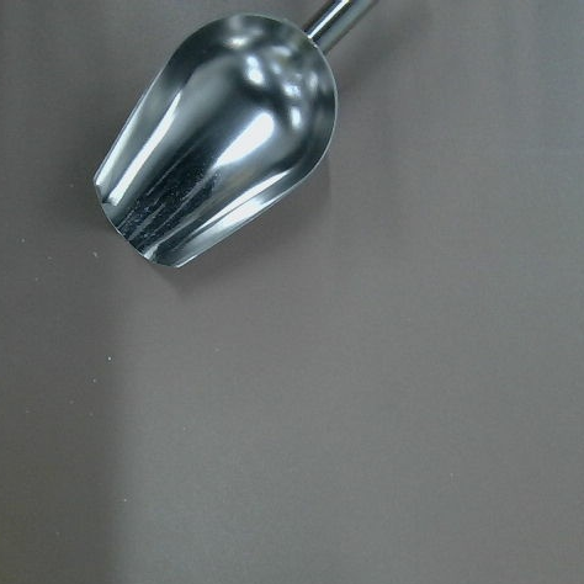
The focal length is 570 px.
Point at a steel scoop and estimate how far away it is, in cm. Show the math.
Location: (217, 137)
Endpoints: (168, 61), (313, 168)
Apparent span = √((313 − 168)² + (168 − 61)²) = 180 px
True span ≈ 9.6 cm
Depth = focal length × true span / apparent span = 570 × 9.6 / 180 = 30.4 cm
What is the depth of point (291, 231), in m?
0.34
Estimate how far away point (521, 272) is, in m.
0.34
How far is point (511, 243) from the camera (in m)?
0.34
